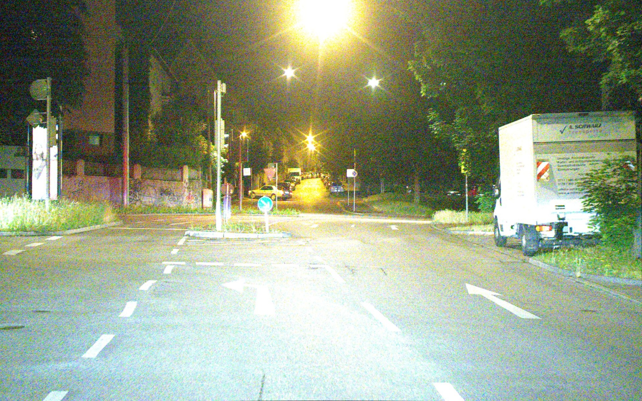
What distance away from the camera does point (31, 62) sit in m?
40.9

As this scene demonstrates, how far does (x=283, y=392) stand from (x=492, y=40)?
1059 inches

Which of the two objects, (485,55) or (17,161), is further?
(17,161)

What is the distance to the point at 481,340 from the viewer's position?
11374 millimetres

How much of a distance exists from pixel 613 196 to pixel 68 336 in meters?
12.9

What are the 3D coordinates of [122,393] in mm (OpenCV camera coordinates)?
(-1411, 1405, 8225)

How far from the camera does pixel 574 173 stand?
77.5 ft

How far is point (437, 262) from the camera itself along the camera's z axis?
2317cm

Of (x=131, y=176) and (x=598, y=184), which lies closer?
(x=598, y=184)

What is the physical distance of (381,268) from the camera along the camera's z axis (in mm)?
21128

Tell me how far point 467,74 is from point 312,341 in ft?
85.9

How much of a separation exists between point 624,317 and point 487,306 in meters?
1.81

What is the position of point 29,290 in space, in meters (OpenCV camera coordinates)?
(-3.90, 1.27, 15.45)

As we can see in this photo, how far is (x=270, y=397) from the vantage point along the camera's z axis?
27.0 ft

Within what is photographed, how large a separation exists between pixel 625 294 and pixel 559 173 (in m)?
7.11

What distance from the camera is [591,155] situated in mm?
23612

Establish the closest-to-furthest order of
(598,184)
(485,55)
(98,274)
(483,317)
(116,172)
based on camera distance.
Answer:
(483,317) < (98,274) < (598,184) < (485,55) < (116,172)

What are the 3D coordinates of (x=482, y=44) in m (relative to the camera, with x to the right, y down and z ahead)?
(4.90, -4.54, 34.38)

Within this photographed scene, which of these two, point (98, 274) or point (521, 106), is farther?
point (521, 106)

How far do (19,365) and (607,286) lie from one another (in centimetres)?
1089

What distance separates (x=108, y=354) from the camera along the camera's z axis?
9.96 metres

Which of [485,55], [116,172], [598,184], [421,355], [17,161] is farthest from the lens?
[116,172]

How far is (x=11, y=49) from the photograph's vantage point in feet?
134
